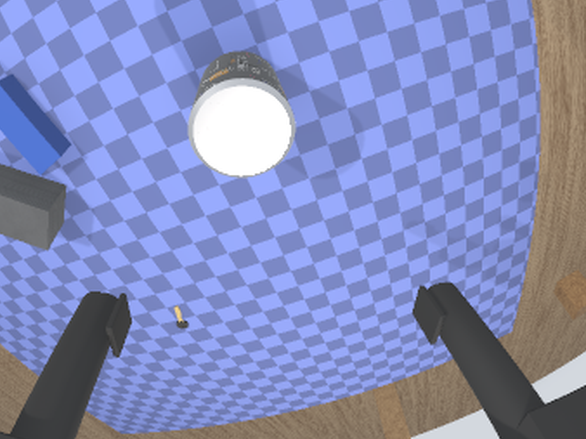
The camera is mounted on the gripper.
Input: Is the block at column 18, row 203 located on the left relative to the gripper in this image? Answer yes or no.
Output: yes
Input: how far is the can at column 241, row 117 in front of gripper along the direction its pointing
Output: About 15.5 cm.
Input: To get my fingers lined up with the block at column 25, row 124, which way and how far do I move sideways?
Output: It comes to 22.4 cm left.
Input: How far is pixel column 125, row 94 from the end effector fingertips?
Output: The fingertips are 29.4 cm from pixel column 125, row 94.
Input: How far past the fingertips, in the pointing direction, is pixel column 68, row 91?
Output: Close to 26.1 cm.
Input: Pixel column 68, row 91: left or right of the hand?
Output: Left, judging by the image.
